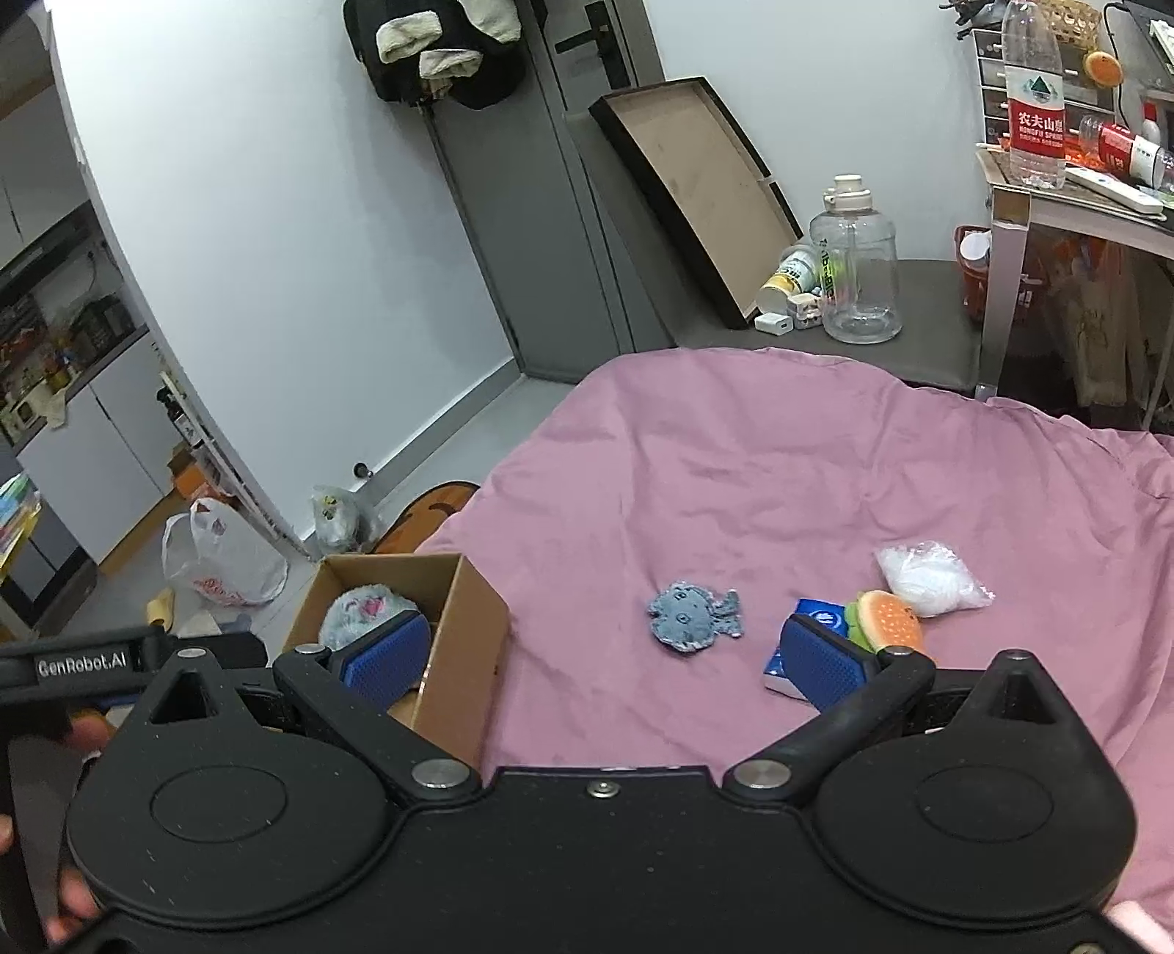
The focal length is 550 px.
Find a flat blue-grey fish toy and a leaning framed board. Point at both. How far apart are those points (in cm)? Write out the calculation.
Flat blue-grey fish toy: pixel (694, 613), depth: about 39.4 cm
Leaning framed board: pixel (698, 191), depth: about 77.1 cm
Gap across the image: about 56.2 cm
Depth gap = 77.1 - 39.4 = 37.7 cm
Straight-line distance = sqrt(gap across the image^2 + depth gap^2) = sqrt(56.2^2 + 37.7^2) = 67.7 cm
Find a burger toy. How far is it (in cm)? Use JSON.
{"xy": [885, 621], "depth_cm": 30.8}
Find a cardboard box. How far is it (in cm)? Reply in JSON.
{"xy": [470, 610], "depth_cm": 38.2}
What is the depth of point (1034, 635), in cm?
28.4
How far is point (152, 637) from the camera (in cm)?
12.9
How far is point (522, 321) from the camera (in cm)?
165.3
